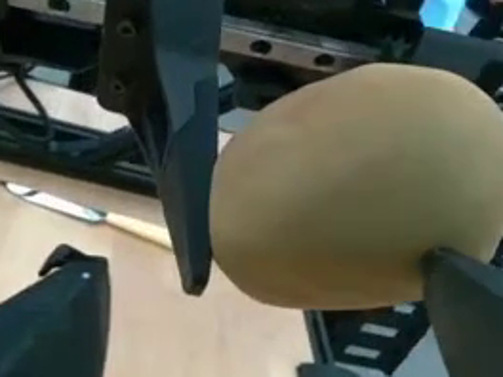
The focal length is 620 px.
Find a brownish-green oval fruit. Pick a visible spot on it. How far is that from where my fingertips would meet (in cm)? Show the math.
Where the fingertips would meet: at (267, 270), depth ≈ 11.0 cm
Brownish-green oval fruit: at (368, 174), depth ≈ 10.3 cm
Ahead = object depth - fingertip depth = 10.3 - 11.0 = -0.7 cm
Right of the fingertips ≈ 1.6 cm
Down from the fingertips ≈ -1.7 cm
Straight-line distance = √(ahead² + right² + down²) = √((-0.7)² + 1.6² + (-1.7)²) = 2.4 cm
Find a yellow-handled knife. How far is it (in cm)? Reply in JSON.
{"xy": [94, 216], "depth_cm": 59.3}
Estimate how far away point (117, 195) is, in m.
0.63
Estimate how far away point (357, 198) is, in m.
0.10
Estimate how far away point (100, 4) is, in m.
0.17
